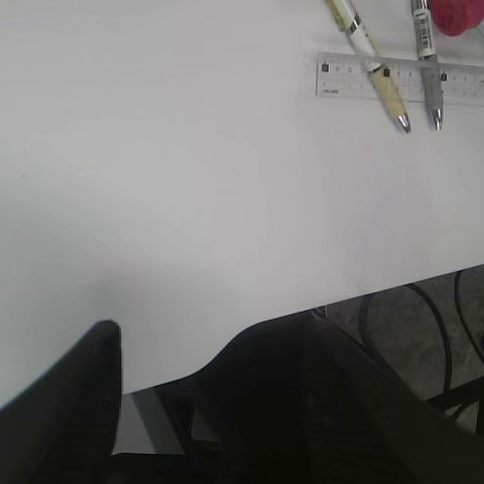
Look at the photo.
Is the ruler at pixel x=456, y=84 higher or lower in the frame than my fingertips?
higher
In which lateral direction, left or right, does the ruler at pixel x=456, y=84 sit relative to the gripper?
right
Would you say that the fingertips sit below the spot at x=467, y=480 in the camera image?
no
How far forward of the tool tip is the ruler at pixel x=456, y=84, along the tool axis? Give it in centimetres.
30.4 cm
